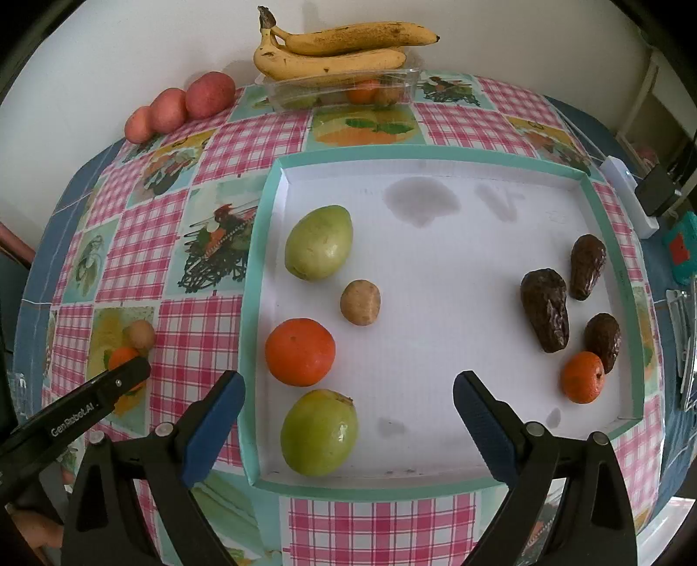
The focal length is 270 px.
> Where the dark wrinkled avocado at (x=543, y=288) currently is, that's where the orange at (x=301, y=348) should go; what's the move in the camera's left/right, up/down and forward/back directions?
right by 14.5 centimetres, up by 3.3 centimetres and back by 0.4 centimetres
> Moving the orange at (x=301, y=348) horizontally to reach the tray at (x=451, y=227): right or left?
right
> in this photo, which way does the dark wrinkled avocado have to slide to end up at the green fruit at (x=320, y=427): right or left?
left
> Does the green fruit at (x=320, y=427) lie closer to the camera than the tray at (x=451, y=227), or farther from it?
closer
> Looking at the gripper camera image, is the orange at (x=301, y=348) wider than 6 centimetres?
no
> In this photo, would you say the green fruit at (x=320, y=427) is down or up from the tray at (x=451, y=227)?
down
